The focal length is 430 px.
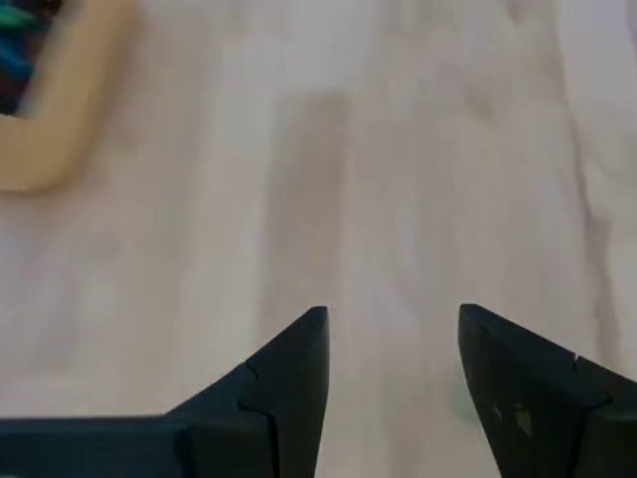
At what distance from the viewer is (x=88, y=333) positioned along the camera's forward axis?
0.844 ft

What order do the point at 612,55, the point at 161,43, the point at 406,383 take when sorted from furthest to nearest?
the point at 161,43 → the point at 612,55 → the point at 406,383

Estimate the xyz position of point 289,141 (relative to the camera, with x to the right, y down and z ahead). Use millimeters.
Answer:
(-18, -62, 277)

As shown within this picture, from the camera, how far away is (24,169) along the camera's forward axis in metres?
0.263

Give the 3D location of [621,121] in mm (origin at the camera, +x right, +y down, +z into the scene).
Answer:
(184, -71, 246)

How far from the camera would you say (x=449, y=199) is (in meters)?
0.248

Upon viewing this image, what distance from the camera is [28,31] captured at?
0.302 meters

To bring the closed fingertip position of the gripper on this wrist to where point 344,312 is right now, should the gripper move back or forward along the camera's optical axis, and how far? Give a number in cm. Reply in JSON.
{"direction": "forward", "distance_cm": 12.8}

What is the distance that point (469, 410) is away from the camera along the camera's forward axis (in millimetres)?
209

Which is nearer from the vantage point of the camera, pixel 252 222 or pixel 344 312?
pixel 344 312

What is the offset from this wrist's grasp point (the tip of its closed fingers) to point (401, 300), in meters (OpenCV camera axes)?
(0.027, 0.014, 0.125)

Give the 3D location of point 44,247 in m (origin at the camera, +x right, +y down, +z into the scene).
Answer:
(-0.171, 0.006, 0.281)

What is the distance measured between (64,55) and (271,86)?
0.121 metres

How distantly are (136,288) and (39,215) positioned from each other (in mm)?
89

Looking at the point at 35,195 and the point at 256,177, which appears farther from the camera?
the point at 35,195

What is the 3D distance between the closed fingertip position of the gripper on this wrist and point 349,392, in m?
0.129

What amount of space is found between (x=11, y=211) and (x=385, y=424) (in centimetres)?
27.0

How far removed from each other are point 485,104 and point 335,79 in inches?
3.90

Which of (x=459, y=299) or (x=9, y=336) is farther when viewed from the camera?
(x=9, y=336)

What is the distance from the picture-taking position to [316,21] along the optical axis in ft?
1.004

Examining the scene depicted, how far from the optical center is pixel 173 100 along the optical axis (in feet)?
0.994

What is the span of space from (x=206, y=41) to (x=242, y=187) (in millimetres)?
123

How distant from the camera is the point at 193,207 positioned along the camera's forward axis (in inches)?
10.75

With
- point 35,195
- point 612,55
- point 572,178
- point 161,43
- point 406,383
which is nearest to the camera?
point 406,383

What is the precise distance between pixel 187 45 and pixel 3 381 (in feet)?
0.800

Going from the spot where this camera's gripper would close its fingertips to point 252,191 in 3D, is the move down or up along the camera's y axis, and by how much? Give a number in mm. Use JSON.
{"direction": "up", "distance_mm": 49}

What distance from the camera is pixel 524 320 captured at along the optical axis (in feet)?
0.719
